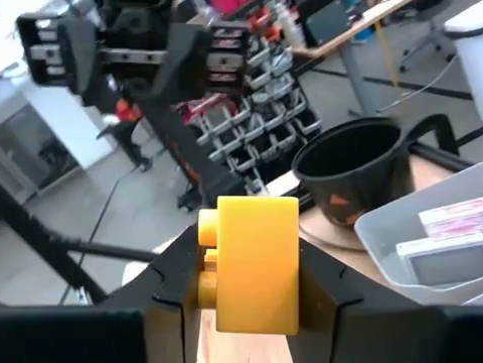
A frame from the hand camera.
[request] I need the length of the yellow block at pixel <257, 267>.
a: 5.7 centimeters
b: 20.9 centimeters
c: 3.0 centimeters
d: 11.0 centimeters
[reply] c: 3.0 centimeters
